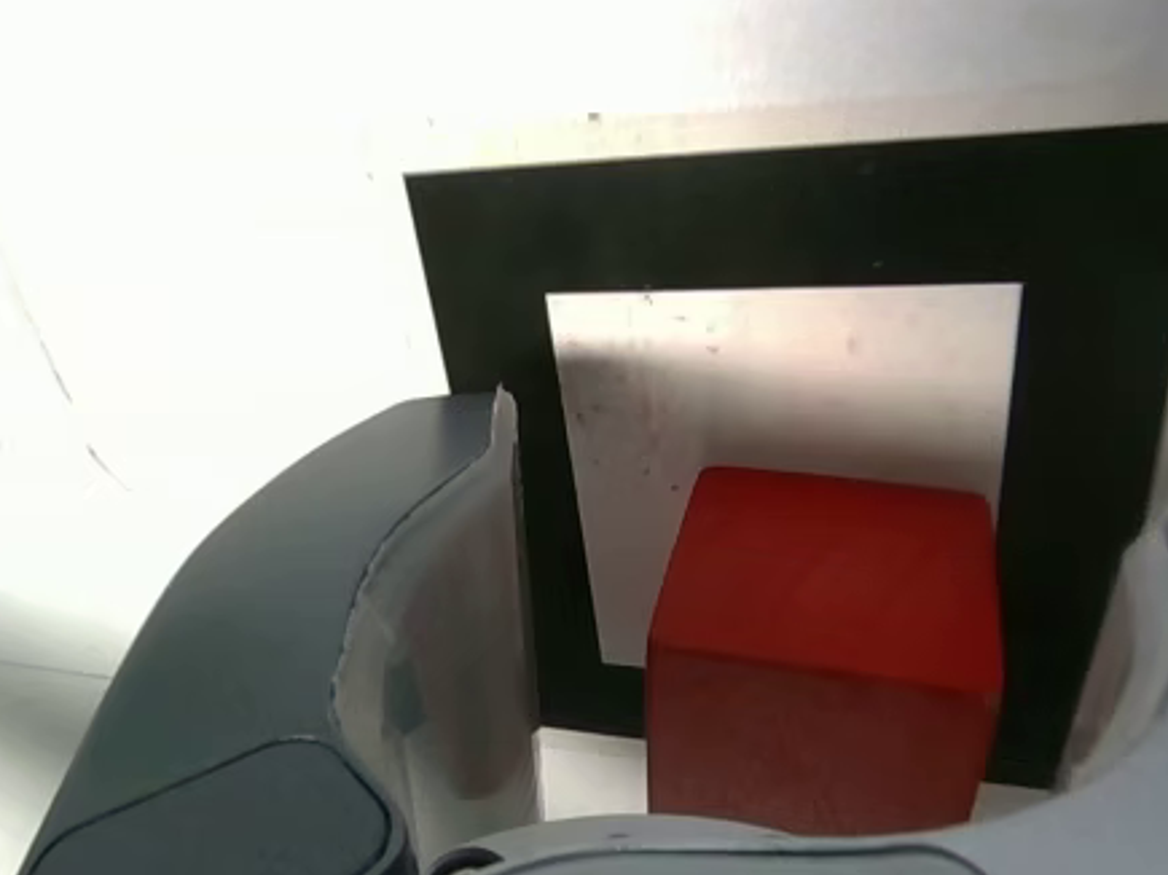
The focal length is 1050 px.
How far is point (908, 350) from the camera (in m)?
0.136
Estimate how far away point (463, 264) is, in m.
0.151
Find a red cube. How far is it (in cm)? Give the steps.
Pixel: (825, 632)
Opposite edges: (651, 637), (1001, 675)
Size in pixels = √((1001 − 651)² + (675 − 637)²) = 352 px
True size ≈ 4.0 cm
Distance = focal length × true size / size in pixels = 1050 × 4.0 / 352 = 11.9 cm
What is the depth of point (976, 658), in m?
0.120
